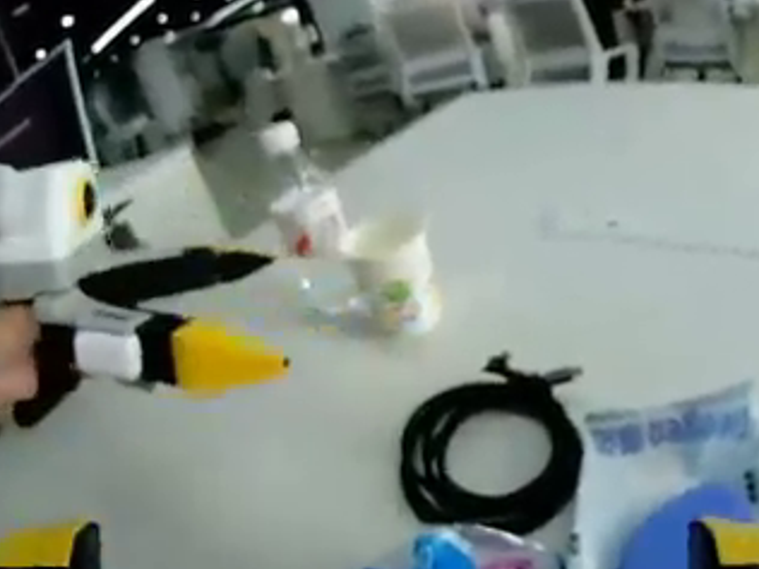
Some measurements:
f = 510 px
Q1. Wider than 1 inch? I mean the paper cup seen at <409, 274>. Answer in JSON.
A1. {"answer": true}

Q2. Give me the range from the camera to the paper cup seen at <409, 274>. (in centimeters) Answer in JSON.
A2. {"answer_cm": 38}

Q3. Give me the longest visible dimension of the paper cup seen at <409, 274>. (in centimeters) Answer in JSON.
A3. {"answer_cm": 9}

